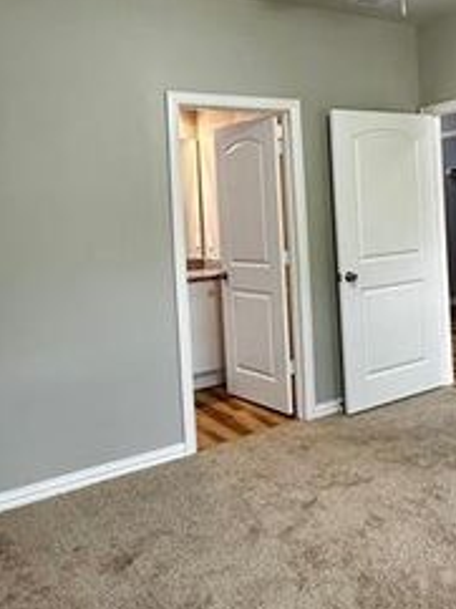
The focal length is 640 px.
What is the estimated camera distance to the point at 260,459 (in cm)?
362

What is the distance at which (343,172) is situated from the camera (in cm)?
395

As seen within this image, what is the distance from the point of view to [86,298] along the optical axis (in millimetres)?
3464

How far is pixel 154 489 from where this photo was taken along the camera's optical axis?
3394 millimetres

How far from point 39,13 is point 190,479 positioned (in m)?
2.46

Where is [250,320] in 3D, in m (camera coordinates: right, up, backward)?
(0.19, -0.08, -4.55)

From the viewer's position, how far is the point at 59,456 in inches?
137

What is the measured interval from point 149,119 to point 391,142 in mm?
1640

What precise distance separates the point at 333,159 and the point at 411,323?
4.15 ft

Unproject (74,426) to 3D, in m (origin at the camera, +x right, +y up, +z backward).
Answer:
(-0.74, -0.58, -3.50)

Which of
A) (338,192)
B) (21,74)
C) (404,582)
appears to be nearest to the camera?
(404,582)

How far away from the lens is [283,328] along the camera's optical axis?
4.19 meters

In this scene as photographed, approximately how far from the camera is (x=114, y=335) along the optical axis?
3556mm

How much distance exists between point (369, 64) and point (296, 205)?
1.16 m

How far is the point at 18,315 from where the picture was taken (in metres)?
3.32

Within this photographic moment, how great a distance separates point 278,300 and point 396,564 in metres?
1.99

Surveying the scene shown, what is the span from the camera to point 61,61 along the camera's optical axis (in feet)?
10.7

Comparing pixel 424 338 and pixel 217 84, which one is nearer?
pixel 217 84

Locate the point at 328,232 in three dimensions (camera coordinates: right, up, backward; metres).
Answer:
(0.67, 0.48, -4.10)

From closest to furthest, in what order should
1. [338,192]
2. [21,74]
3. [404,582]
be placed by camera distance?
[404,582] < [21,74] < [338,192]

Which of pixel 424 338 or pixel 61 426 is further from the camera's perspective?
pixel 424 338

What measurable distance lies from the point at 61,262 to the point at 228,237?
4.98ft

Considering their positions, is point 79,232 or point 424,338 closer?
point 79,232
